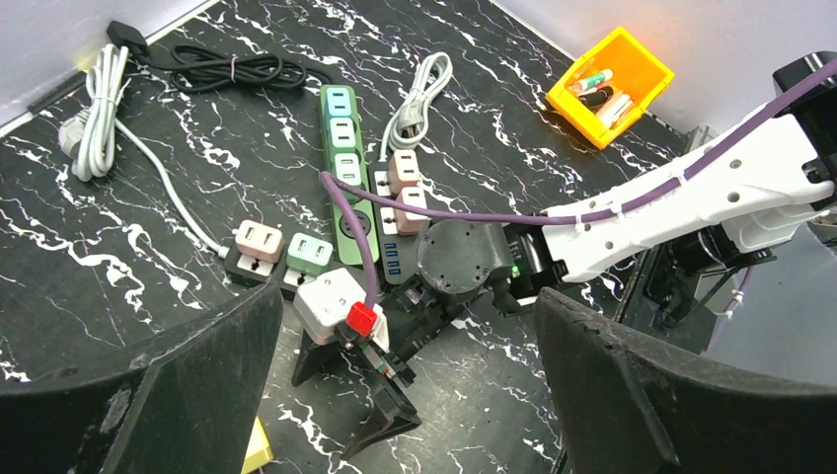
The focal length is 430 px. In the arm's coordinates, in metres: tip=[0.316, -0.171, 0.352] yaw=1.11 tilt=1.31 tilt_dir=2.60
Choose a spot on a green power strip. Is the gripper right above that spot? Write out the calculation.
Green power strip: at (339, 103)
Where the gripper would land: (322, 384)
Error right in the picture ≈ -0.013 m, ignoring height (the point only appears right of the landing spot because of the viewpoint)
Error up in the picture ≈ 0.297 m
Picture right, in the arm's axes = (cos(yaw), sin(yaw)) = (cos(1.11), sin(1.11)) = (0.445, 0.896)
Picture up, in the arm's axes = (-sin(yaw), cos(yaw)) = (-0.896, 0.445)
Move = error right × picture right + error up × picture up = -0.013 × (0.445, 0.896) + 0.297 × (-0.896, 0.445) = (-0.272, 0.121) m
Target = tip + move = (0.316, -0.171) + (-0.272, 0.121) = (0.044, -0.050) m
Distance to move = √((-0.272)² + 0.121²) = 0.298 m
Lined up (within 0.02 m)? 0.298 ≥ 0.02, so no
